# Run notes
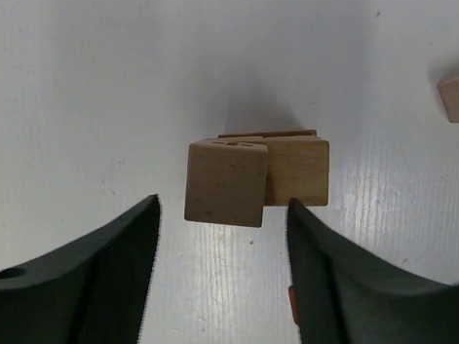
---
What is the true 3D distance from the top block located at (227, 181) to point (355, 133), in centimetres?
15.8cm.
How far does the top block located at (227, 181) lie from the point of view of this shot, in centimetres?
14.1cm.
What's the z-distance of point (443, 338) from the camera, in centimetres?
4.3cm.
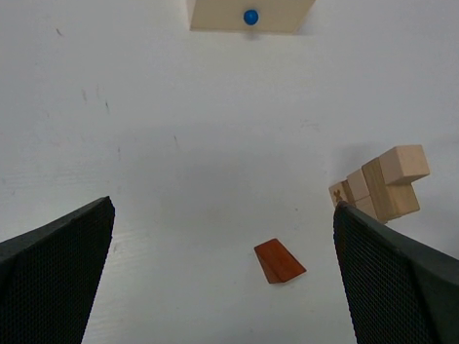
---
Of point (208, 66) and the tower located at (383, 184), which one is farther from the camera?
Point (208, 66).
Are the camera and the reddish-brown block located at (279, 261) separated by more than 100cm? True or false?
False.
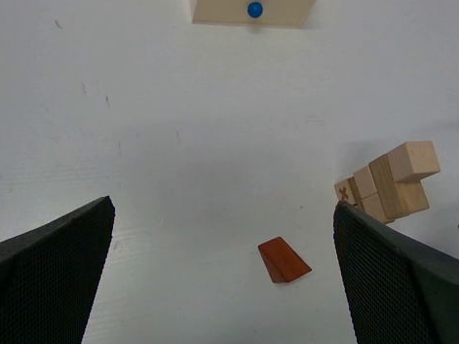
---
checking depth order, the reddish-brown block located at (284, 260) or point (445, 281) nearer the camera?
Point (445, 281).
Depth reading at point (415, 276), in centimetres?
8.0cm.
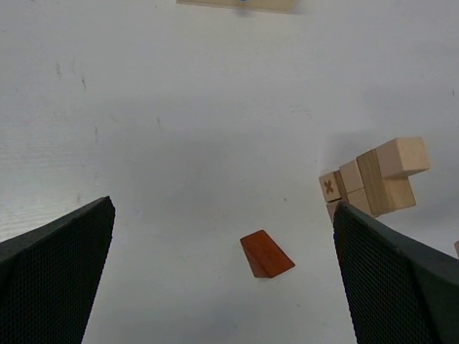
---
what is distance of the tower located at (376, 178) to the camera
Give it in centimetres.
35.6cm.
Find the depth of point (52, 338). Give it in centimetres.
10.3cm.
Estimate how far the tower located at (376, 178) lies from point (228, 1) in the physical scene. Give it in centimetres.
27.6cm.
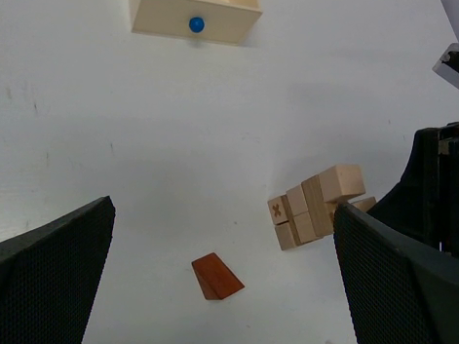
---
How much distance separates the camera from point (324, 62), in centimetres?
59.0cm.
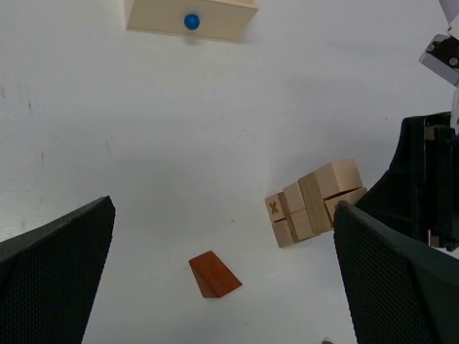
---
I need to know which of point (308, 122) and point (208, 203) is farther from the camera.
Point (308, 122).
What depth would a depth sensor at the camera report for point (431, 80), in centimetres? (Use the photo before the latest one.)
69.2cm.
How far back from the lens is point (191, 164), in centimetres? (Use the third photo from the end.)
40.7cm.
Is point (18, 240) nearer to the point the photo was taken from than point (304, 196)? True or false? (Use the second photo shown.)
True.
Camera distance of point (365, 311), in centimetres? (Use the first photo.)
5.9cm.
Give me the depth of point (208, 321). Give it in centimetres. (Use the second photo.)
39.3cm.
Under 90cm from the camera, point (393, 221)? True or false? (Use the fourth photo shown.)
True.
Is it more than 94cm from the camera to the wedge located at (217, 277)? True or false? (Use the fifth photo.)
False.
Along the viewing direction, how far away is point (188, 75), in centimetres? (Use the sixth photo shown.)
48.1cm.
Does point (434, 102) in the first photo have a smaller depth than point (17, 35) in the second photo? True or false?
True.
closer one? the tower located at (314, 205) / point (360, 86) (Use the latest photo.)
The tower located at (314, 205).
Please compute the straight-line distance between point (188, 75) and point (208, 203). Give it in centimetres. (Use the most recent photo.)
16.5cm.
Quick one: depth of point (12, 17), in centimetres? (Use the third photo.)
42.5cm.
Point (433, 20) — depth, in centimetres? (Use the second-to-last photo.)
75.9cm.
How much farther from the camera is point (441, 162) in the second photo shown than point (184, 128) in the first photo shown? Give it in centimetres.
24.9cm.
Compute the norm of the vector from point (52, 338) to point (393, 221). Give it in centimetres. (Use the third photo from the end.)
44.0cm.
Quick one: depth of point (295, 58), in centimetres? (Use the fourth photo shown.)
48.1cm.
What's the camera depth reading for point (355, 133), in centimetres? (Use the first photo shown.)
26.7cm.
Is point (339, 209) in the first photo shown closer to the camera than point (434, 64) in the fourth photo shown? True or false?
True.
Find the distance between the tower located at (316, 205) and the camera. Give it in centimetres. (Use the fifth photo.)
39.2cm.
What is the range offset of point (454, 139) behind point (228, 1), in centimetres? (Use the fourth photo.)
7.0cm.
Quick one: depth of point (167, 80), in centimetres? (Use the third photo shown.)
44.7cm.
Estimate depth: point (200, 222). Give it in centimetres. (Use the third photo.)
40.9cm.
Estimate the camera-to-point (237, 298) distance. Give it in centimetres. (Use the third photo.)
39.5cm.
